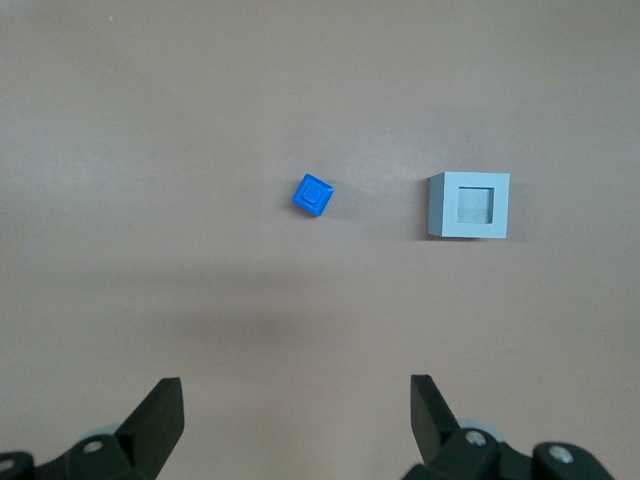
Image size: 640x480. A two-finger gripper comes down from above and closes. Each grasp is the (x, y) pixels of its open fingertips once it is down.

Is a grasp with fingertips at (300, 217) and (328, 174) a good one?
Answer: Yes

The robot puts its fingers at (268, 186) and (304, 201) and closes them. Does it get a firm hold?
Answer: No

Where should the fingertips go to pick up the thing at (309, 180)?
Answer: [[293, 184], [333, 207]]

